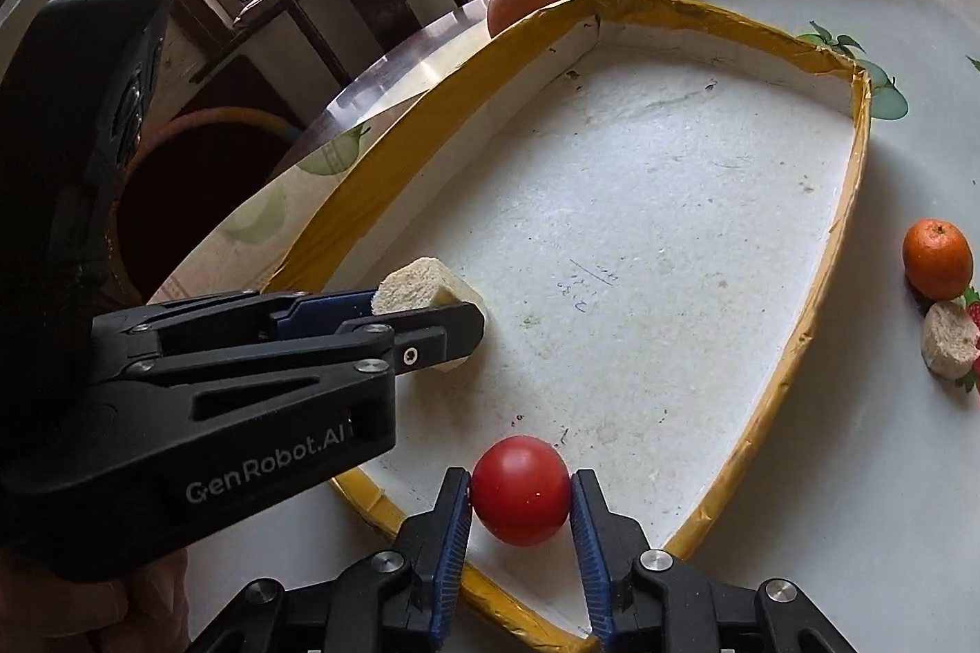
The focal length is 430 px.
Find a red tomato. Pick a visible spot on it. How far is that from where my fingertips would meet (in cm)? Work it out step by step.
Where the fingertips would meet: pixel (520, 488), depth ≈ 12.9 cm
Red tomato: pixel (519, 483), depth ≈ 11.0 cm
Ahead = object depth - fingertip depth = 11.0 - 12.9 = -1.9 cm
Right of the fingertips ≈ 0.0 cm
Down from the fingertips ≈ -0.7 cm
Distance = √(ahead² + right² + down²) = √((-1.9)² + 0.0² + (-0.7)²) = 2.0 cm
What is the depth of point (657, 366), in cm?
14.1
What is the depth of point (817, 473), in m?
0.113
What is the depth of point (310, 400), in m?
0.066
